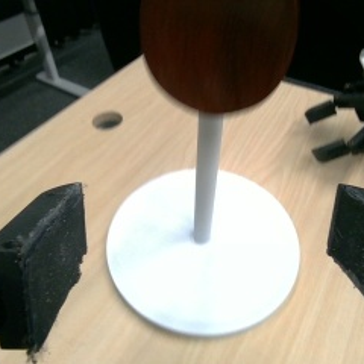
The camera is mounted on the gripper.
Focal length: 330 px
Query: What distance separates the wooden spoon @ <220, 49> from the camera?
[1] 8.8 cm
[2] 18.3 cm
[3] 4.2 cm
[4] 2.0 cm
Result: 2
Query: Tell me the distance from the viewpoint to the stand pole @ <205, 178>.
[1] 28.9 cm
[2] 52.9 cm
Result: 1
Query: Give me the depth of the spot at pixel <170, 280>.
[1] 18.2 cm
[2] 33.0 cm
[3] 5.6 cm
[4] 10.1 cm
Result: 2
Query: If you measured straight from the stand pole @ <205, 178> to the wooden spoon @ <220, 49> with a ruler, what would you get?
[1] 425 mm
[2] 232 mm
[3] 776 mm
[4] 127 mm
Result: 4
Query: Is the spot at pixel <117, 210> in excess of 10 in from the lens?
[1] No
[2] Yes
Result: 2
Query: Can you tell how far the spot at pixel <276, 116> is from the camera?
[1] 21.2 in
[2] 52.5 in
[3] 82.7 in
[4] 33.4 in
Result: 1
